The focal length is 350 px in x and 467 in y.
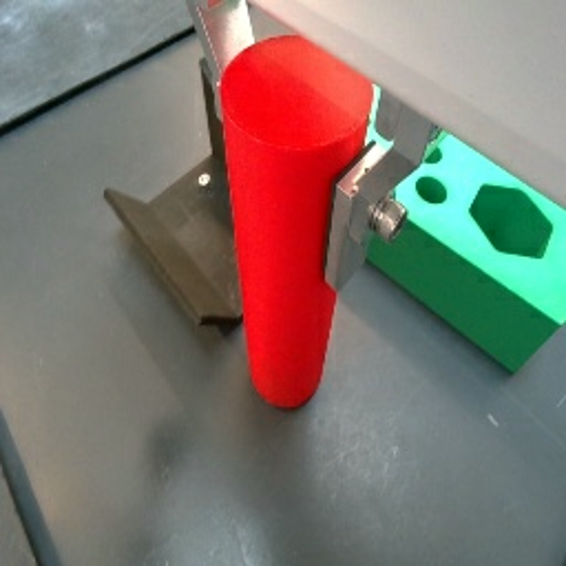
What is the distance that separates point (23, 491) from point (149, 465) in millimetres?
72

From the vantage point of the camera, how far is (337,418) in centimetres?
21.8

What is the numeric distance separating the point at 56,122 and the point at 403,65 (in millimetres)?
391

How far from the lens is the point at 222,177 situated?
1.004ft

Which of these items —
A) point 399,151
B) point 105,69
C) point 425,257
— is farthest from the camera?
point 105,69

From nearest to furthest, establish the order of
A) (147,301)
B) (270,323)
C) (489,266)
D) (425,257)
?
(270,323)
(489,266)
(425,257)
(147,301)

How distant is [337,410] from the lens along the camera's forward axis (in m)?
0.220

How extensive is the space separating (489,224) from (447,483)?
0.151 meters

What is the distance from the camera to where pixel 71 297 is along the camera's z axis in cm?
25.8

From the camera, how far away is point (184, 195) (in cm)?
29.7

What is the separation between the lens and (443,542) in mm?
188

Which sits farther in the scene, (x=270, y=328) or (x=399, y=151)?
(x=270, y=328)

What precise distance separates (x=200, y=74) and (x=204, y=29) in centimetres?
29.2

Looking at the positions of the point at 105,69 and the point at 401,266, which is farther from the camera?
the point at 105,69

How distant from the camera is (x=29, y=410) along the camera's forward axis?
220 mm

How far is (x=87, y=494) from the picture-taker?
198 millimetres

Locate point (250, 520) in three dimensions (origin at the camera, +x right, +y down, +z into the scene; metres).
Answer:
(-0.014, 0.100, 0.193)

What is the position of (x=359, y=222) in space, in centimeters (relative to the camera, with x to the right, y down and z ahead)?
(2.8, -1.6, 11.8)

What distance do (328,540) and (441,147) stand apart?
219mm

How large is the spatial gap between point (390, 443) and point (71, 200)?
298 mm

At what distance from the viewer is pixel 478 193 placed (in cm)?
24.4

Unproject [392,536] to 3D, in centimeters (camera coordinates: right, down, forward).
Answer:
(6.4, 10.5, 18.9)

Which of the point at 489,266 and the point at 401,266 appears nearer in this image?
the point at 489,266
